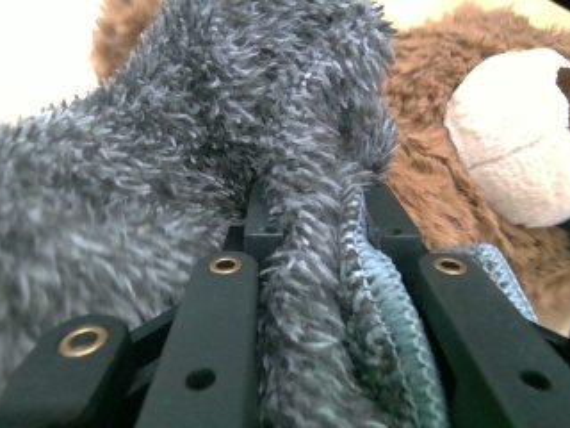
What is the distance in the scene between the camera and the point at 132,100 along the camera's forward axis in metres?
0.113

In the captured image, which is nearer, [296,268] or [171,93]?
[296,268]

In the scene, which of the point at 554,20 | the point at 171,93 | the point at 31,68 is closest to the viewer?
the point at 171,93

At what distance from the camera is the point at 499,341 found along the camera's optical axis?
5.4 centimetres

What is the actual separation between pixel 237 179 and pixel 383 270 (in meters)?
0.052

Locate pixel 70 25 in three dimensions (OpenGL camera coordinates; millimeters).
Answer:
(-156, 137, -282)

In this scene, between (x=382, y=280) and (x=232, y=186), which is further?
(x=232, y=186)

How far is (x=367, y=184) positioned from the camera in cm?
10.3

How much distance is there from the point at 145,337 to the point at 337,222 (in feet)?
0.148

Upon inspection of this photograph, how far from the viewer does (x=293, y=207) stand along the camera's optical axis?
0.285 ft

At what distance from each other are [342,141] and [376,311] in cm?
5.1

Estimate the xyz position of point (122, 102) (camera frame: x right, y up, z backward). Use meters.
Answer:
(-0.047, 0.032, -0.113)

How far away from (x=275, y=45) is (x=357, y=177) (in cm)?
4.2

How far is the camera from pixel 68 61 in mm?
262

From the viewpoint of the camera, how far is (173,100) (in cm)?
11.3

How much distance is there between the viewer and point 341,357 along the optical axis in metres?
0.065

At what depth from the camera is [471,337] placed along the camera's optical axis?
0.055 metres

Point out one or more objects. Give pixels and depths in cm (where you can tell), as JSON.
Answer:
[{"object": "bear", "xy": [439, 179]}, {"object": "grey cloth", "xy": [271, 134], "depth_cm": 9.8}]
